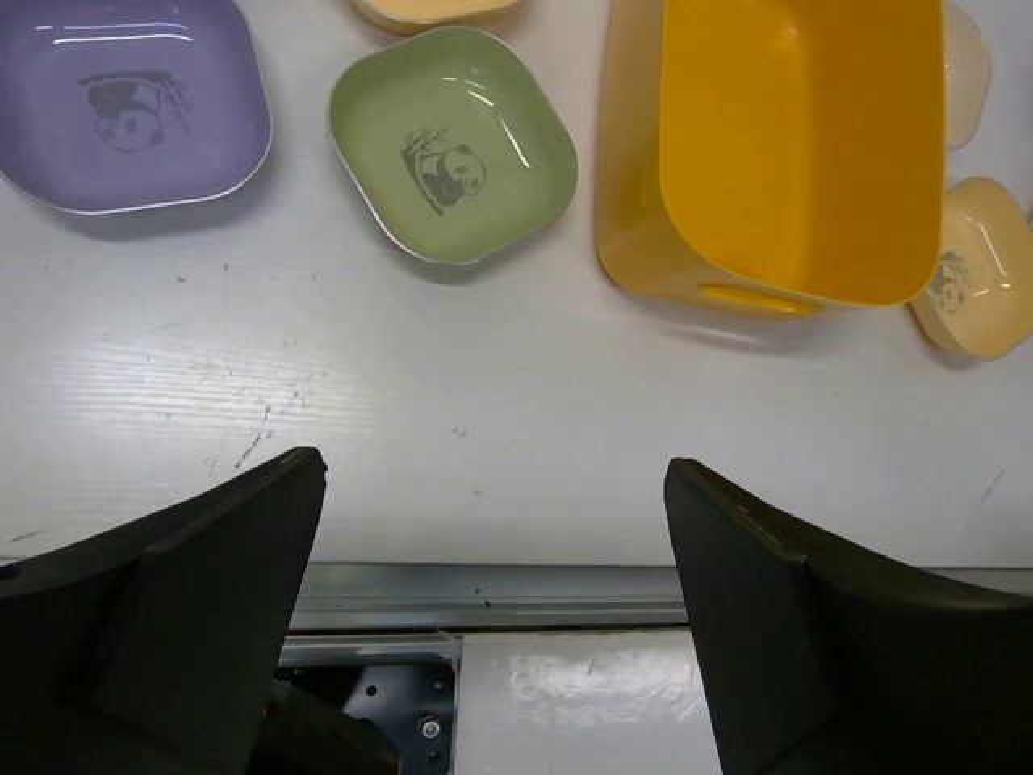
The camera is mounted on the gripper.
How wide does the green plate at pixel (454, 144) measure, in centimetres? -> 13.7 centimeters.
How far is the yellow plate at pixel (974, 310) located from the lavender plate at pixel (134, 105), in centimetres? -> 67.2 centimeters.
Estimate the distance between the camera and the green plate at pixel (454, 144). I need it in centimetres. -> 42.8 centimeters.
